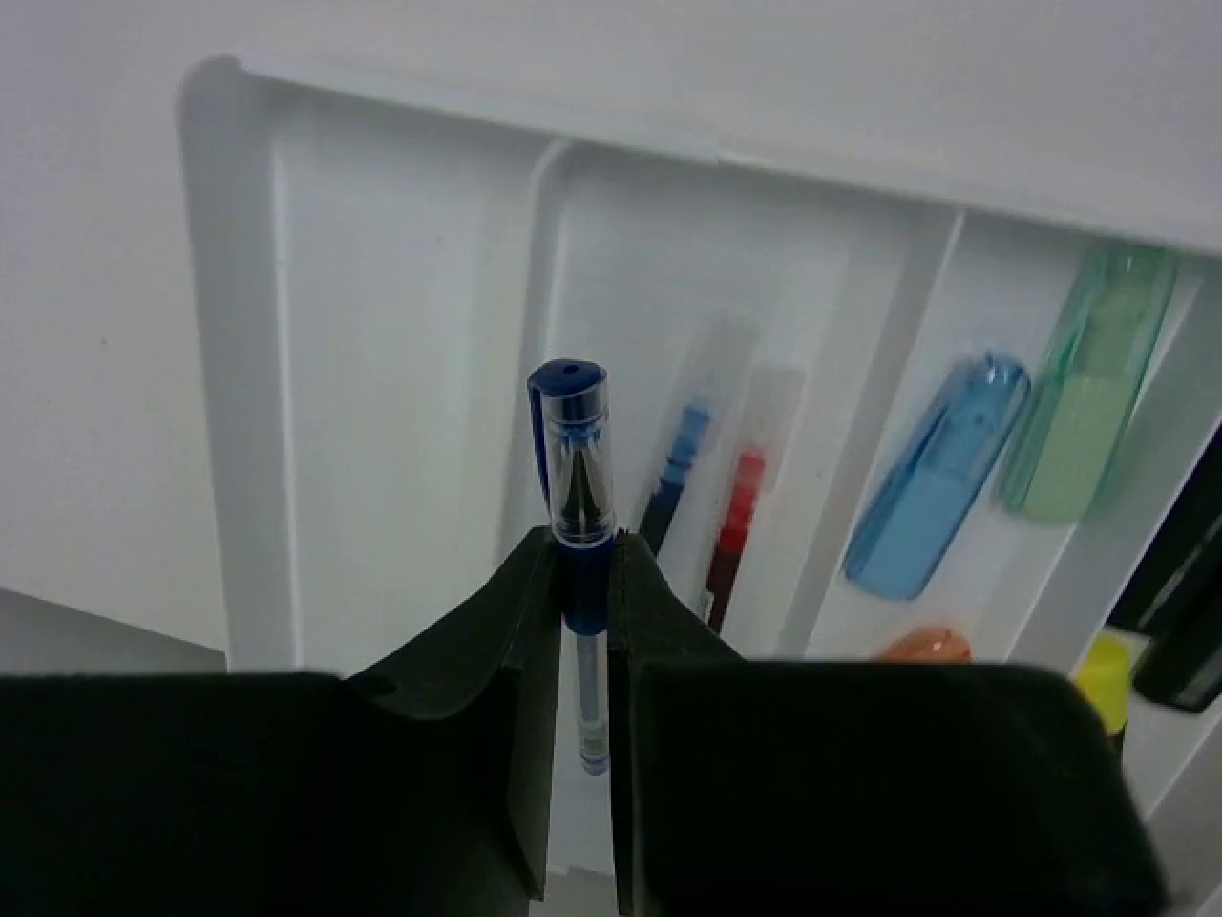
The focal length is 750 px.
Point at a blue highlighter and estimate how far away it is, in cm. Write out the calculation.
Pixel: (909, 524)
Edge pixels: (871, 591), (1004, 357)
Apparent span = √((1004 − 871)² + (591 − 357)²) = 269 px
True span ≈ 8.4 cm
Distance from the camera = focal length × true span ÷ apparent span = 750 × 8.4 ÷ 269 = 23.4 cm
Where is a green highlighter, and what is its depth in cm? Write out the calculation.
Pixel: (1072, 428)
Edge pixels: (1044, 363), (1135, 399)
Apparent span = √((1135 − 1044)² + (399 − 363)²) = 98 px
True span ≈ 2.6 cm
Distance from the camera = focal length × true span ÷ apparent span = 750 × 2.6 ÷ 98 = 19.9 cm
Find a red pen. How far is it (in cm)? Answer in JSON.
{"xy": [749, 472], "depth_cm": 24.3}
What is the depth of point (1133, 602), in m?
0.235
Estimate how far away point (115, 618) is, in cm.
32.1
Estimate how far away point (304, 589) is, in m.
0.297
